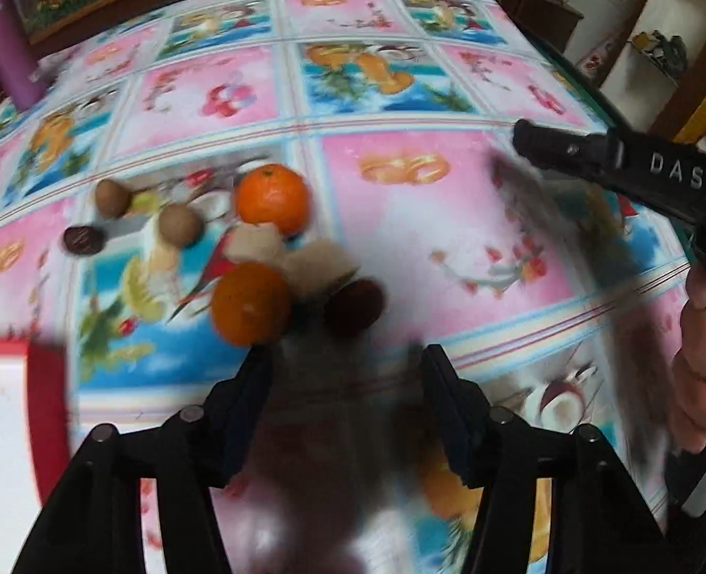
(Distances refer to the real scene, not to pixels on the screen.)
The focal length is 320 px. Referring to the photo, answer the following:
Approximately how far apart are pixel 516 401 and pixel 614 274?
0.119 m

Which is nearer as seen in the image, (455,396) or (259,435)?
(455,396)

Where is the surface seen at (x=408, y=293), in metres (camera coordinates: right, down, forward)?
(0.025, 0.003, 0.142)

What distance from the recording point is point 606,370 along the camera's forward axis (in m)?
0.134

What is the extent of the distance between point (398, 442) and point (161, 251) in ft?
0.458

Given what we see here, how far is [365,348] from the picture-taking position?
0.131 m

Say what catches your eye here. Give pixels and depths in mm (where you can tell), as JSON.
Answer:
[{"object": "purple bottle", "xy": [0, 53]}, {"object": "dark fruit", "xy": [82, 240], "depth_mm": 124}]

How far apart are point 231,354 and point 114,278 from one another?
0.078 m

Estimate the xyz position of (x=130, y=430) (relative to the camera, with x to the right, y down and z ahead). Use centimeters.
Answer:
(-9.6, 6.4, 10.5)

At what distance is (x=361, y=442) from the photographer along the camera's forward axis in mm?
116

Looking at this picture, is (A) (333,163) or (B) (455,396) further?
(A) (333,163)

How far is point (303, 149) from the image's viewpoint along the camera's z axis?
0.170 metres

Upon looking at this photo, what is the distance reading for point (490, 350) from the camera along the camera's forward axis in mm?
135

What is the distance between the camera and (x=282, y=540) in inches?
3.77

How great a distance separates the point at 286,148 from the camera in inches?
6.66

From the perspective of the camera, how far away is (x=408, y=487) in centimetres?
10.9

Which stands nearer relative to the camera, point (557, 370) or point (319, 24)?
point (557, 370)

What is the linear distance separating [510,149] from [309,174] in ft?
0.460
